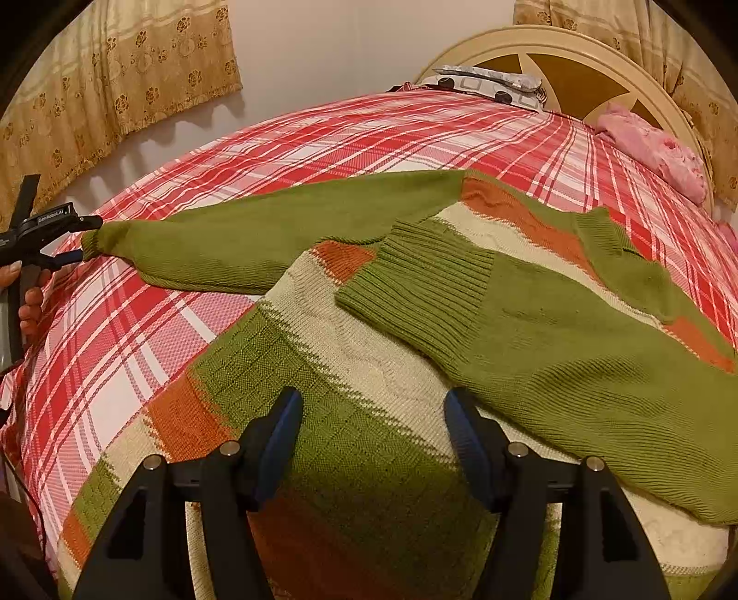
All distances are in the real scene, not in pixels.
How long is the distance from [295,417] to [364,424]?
0.03 metres

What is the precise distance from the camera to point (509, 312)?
131 mm

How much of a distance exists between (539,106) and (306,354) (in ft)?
4.56

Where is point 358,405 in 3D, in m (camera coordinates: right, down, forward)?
(-0.005, 0.035, 0.108)

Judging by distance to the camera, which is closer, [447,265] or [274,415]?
[274,415]

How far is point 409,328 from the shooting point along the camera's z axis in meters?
0.13

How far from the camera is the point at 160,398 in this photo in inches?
4.11

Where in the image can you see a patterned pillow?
(486,84)

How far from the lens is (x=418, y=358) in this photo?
0.12 metres

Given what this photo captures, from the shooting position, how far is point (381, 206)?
206mm

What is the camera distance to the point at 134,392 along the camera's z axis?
11.5 cm

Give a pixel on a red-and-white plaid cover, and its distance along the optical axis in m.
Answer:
(138, 333), 0.142 m

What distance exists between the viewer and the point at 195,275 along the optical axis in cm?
16.8

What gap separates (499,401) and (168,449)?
14.5 centimetres

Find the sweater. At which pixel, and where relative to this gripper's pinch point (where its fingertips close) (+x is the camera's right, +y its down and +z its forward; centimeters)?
(369, 393), offset (-0.2, -0.6, -1.8)

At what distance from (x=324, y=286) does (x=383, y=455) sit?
8.4 cm

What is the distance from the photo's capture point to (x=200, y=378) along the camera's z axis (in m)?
0.11

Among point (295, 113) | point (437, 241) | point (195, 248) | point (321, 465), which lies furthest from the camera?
point (295, 113)

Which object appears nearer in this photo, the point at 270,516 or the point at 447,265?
the point at 270,516

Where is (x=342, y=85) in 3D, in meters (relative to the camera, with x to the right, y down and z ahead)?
(-0.191, -1.559, 1.409)
